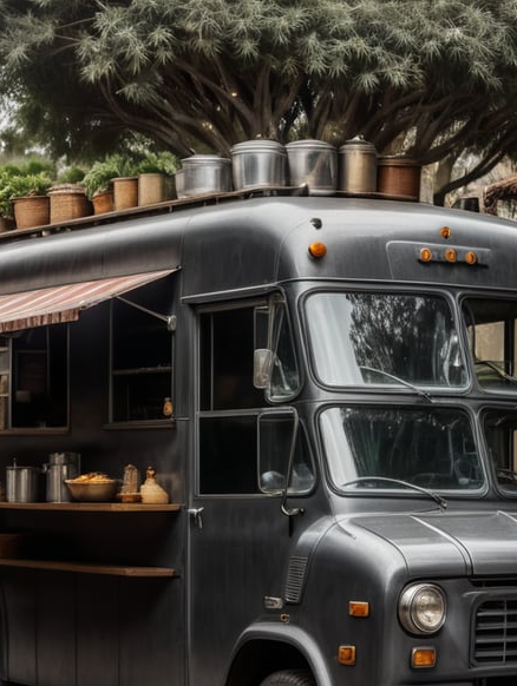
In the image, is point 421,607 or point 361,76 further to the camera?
point 361,76

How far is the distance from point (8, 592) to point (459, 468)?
399cm

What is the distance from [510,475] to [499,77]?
17.4 meters

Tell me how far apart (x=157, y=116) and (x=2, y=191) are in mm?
7490

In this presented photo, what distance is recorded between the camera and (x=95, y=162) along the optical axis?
101 feet

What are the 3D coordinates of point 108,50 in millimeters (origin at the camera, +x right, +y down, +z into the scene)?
(-2172, -4235, 25803)

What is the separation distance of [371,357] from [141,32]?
17.1 m

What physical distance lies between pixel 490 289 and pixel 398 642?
92.0 inches

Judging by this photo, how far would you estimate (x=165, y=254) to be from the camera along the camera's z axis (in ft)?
34.4

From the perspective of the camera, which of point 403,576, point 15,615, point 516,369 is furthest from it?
point 15,615

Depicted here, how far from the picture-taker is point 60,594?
37.2 feet

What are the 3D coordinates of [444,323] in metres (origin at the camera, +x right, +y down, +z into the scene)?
(1.00, -0.10, 9.57)

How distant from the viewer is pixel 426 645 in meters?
8.35

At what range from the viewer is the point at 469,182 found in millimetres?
27891

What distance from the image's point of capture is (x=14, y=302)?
38.3ft

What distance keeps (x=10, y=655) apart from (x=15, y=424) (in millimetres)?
1547

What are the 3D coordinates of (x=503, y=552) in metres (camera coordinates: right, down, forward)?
(1.18, 1.01, 8.60)

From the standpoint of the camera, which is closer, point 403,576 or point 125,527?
point 403,576

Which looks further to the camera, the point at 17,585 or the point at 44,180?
the point at 44,180

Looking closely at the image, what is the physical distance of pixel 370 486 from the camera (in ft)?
29.5

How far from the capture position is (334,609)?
863 cm

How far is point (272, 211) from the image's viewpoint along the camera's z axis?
31.7ft

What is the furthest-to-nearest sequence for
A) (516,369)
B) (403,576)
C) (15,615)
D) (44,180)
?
(44,180)
(15,615)
(516,369)
(403,576)
